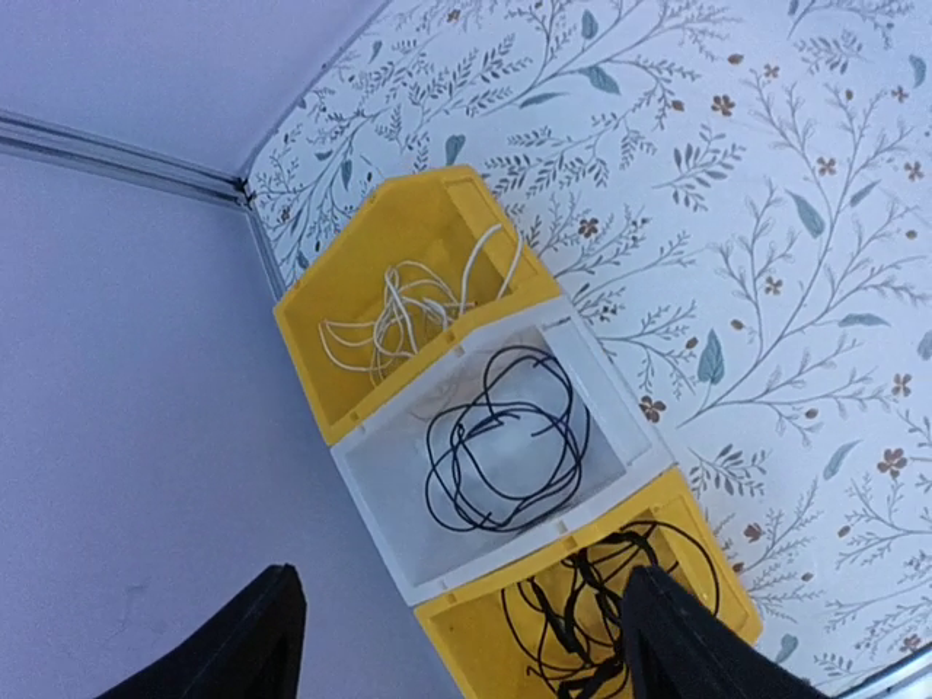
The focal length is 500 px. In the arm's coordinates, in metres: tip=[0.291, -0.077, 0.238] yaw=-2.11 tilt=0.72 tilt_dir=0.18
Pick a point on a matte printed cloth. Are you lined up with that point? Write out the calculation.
Matte printed cloth: pixel (709, 163)
Going straight down, the gripper lands at: (635, 460)
Gap right in the image ≈ 0.051 m
Gap up in the image ≈ 0.180 m
Image right, in the arm's axes = (cos(yaw), sin(yaw)) = (cos(-2.11), sin(-2.11)) = (-0.513, -0.858)
Image up, in the arm's axes = (-sin(yaw), cos(yaw)) = (0.858, -0.513)
Move = gap right × image right + gap up × image up = 0.051 × (-0.513, -0.858) + 0.180 × (0.858, -0.513) = (0.128, -0.136) m
New position = tip + move = (0.291, -0.077) + (0.128, -0.136) = (0.419, -0.213) m
Length of the move = √(0.128² + (-0.136)²) = 0.187 m
Lined up (within 0.02 m)? 0.187 ≥ 0.02, so no
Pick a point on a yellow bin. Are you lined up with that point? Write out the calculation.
Yellow bin: pixel (428, 217)
Going straight down, the gripper lands at: (635, 460)
Gap right in the image ≈ -0.146 m
Gap up in the image ≈ 0.162 m
Image right, in the arm's axes = (cos(yaw), sin(yaw)) = (cos(-2.11), sin(-2.11)) = (-0.513, -0.858)
Image up, in the arm's axes = (-sin(yaw), cos(yaw)) = (0.858, -0.513)
Move = gap right × image right + gap up × image up = -0.146 × (-0.513, -0.858) + 0.162 × (0.858, -0.513) = (0.214, 0.042) m
New position = tip + move = (0.291, -0.077) + (0.214, 0.042) = (0.505, -0.035) m
Length of the move = √(0.214² + 0.042²) = 0.218 m
Lined up (within 0.02 m)? 0.218 ≥ 0.02, so no
